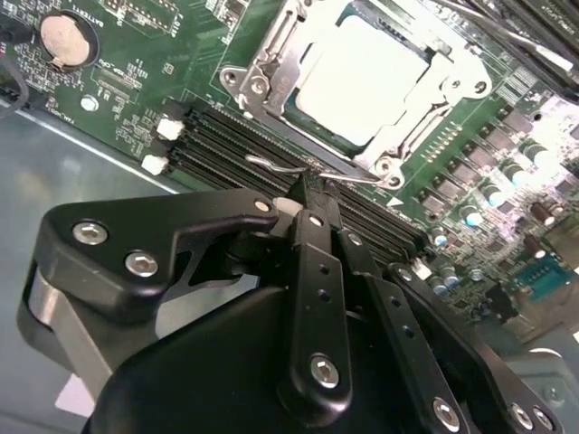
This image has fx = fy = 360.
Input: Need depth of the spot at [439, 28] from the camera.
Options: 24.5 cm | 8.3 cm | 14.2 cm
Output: 14.2 cm
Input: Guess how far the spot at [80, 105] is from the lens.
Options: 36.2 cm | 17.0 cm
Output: 17.0 cm
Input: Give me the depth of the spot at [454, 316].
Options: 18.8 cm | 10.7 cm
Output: 10.7 cm
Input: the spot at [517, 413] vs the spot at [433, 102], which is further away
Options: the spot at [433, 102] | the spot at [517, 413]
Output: the spot at [433, 102]
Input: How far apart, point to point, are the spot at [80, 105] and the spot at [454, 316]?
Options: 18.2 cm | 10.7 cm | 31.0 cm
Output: 18.2 cm
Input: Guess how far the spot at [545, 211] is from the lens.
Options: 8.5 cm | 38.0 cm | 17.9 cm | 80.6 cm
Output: 17.9 cm
